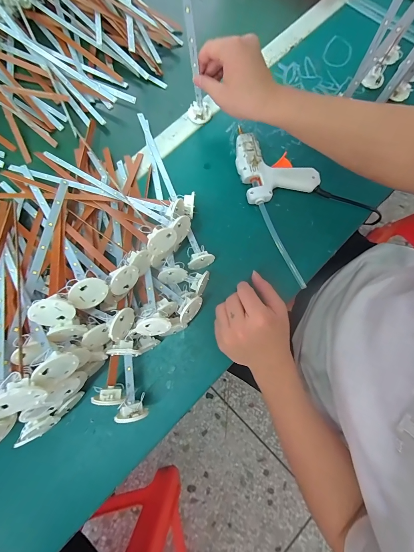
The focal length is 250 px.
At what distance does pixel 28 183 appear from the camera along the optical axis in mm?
382

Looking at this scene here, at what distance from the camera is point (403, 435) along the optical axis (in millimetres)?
216

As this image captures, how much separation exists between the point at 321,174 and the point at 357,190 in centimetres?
5.8

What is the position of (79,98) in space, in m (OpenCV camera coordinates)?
(-0.220, -0.305, 0.436)

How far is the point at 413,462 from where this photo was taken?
19.8 centimetres

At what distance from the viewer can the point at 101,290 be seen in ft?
0.893

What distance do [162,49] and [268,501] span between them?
1444mm

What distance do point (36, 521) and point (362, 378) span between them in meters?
0.445

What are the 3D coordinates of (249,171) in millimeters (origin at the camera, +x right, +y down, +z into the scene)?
(64, -157, 382)

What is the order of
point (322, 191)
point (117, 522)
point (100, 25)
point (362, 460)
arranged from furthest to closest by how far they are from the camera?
point (117, 522) > point (100, 25) > point (322, 191) > point (362, 460)

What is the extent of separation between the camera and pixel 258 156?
387 mm

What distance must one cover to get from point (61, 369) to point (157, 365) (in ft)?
0.452

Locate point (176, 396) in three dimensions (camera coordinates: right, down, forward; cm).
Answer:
(-4.1, 16.2, 34.0)

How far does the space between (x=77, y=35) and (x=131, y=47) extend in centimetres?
14.1

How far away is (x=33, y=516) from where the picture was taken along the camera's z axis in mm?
329

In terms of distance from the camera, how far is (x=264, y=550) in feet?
3.163

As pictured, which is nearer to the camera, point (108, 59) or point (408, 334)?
point (408, 334)

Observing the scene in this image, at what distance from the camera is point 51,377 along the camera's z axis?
0.753 feet

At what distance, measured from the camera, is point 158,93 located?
46.4 centimetres

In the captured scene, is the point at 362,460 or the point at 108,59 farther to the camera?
the point at 108,59

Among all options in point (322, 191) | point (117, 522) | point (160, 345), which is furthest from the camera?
point (117, 522)

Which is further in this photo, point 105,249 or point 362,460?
point 105,249

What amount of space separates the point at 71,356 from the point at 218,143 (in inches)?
15.03
